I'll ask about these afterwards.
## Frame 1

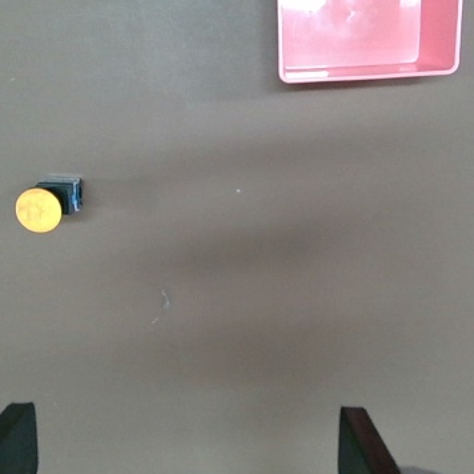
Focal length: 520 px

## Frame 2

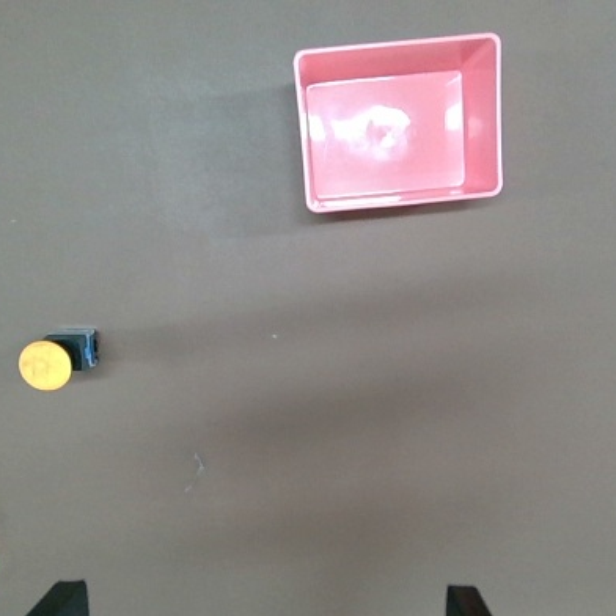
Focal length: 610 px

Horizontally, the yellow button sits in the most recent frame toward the left.
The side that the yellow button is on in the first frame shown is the left.
